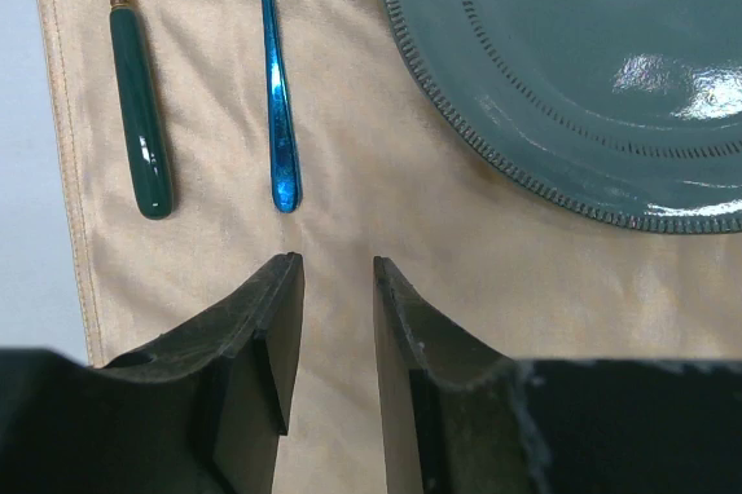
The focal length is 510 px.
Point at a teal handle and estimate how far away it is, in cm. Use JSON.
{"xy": [137, 102], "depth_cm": 19.2}
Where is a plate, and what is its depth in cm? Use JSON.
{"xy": [578, 29], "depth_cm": 18.0}
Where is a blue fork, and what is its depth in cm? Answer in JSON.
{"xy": [285, 170], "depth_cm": 19.8}
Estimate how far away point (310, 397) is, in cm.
20.8
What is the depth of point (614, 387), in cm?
3.2
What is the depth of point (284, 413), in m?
0.113
